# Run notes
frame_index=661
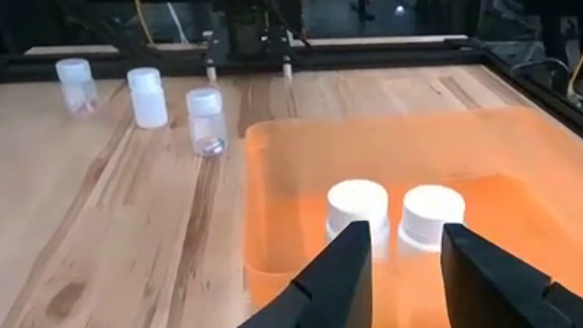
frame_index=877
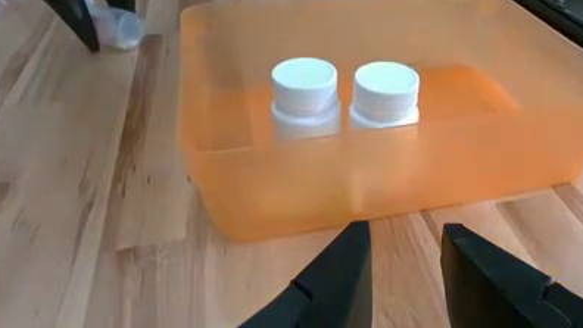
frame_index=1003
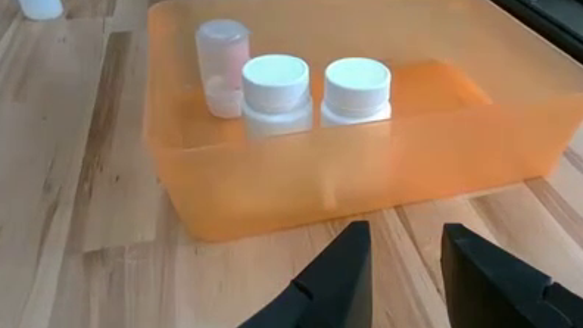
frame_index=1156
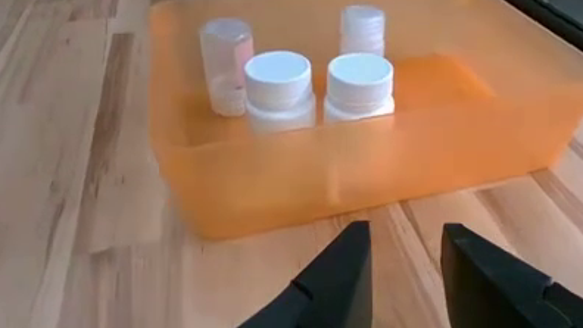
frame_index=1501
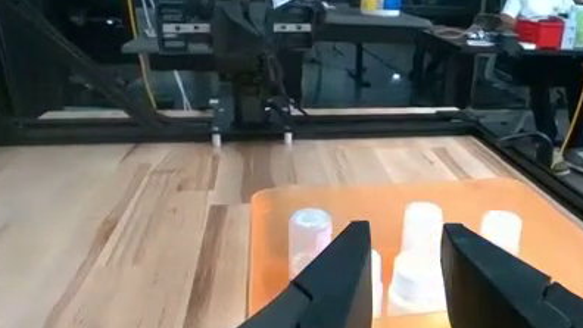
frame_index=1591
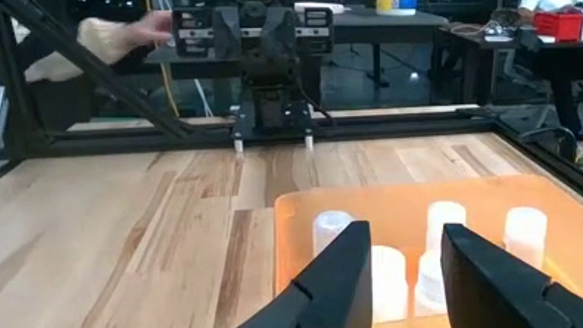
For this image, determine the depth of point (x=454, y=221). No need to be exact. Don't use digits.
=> Thirty-seven centimetres
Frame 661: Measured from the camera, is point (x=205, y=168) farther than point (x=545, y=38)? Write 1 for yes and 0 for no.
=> 0
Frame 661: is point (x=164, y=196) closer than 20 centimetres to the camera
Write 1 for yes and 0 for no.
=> 0
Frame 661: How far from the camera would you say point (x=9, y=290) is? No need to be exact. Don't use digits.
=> Thirty-four centimetres
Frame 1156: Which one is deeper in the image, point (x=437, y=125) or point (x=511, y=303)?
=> Point (x=437, y=125)
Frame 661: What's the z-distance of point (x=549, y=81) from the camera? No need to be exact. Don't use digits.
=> Sixty centimetres
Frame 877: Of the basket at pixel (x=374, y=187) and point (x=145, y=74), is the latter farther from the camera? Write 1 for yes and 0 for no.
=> 1
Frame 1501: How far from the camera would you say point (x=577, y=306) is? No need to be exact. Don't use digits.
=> Six centimetres
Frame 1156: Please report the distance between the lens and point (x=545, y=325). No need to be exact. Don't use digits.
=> Six centimetres
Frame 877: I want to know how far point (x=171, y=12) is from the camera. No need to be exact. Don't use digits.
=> Fifty-three centimetres
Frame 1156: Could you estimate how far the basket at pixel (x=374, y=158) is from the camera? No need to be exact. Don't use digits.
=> Twenty-four centimetres
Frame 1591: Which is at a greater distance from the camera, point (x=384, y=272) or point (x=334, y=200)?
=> Point (x=334, y=200)
